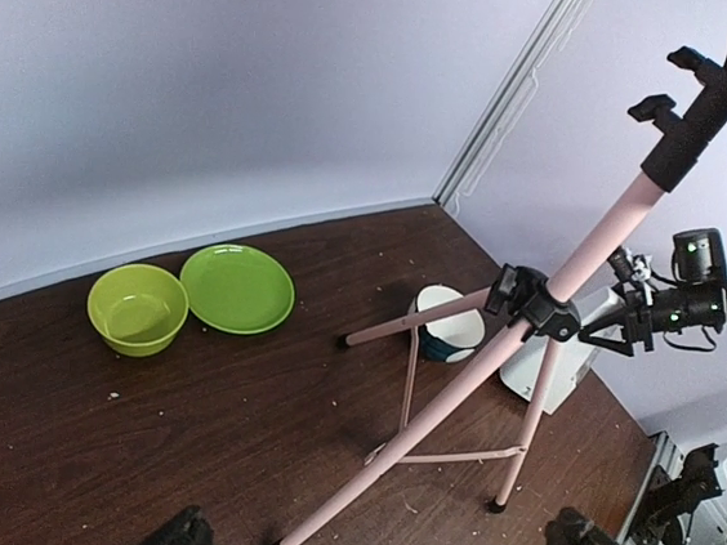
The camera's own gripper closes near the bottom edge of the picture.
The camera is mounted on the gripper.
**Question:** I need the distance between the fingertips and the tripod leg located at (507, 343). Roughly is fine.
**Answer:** 20 cm

